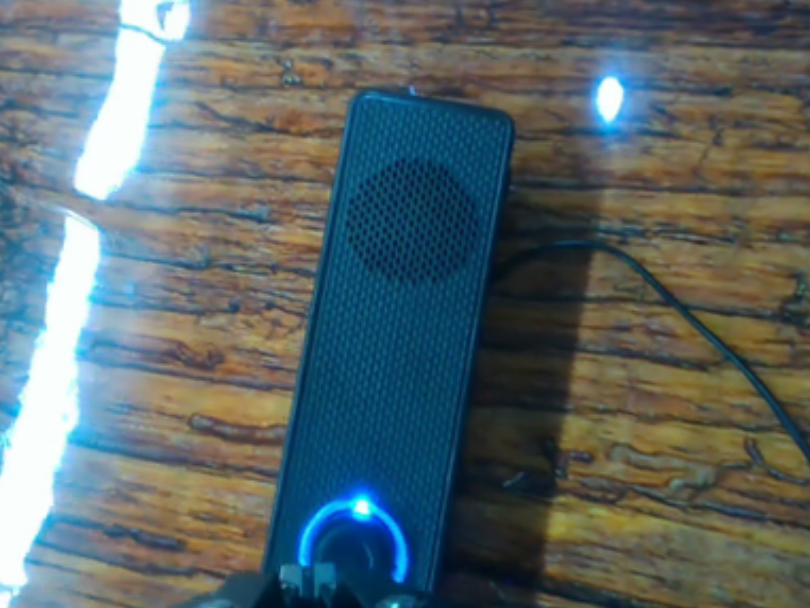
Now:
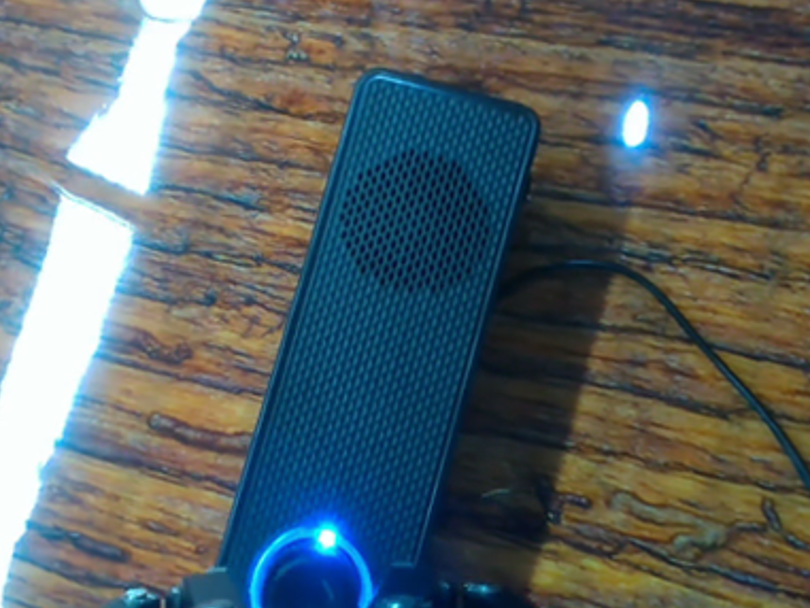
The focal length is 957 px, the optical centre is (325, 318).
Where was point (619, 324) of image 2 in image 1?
[603, 295]
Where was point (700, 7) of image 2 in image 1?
[650, 3]
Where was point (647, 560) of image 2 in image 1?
[647, 503]
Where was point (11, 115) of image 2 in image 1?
[38, 157]
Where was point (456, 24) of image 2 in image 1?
[431, 38]
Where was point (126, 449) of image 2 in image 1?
[172, 449]
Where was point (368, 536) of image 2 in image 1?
[398, 503]
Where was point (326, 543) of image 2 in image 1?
[362, 511]
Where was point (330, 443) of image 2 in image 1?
[356, 424]
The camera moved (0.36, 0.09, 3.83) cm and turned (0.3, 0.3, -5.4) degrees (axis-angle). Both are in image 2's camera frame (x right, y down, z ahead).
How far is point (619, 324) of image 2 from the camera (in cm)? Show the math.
Match in image 1: (603, 295)
Lens distortion: small
Without the rotation = (603, 295) rotated by (-0.3, -0.3, 5.4) degrees = (598, 326)
Shift in x = 598 - 619 = -21 px
Pixels from centre = 598 - 325 = 273 px
Depth = (focal length * move right - pixels from centre * move ahead) / shift = (957 * 0.36 - 273 * 3.83) / (-21) = (344.52 - 1045.59) / (-21) = -701.07 / (-21) = 33.4 cm
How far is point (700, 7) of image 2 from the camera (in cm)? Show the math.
Match in image 1: (650, 3)
Lens distortion: small
Without the rotation = (650, 3) rotated by (-0.3, -0.3, 5.4) degrees = (672, 41)
Shift in y = 41 - 7 = 34 px
Pixels from centre = 41 - 318 = -277 px
Depth = (focal length * move down - pixels from centre * move ahead) / shift = (957 * 0.09 - (-277) * 3.83) / 34 = (86.13 - (-1060.91)) / 34 = 1147.04 / 34 = 33.7 cm
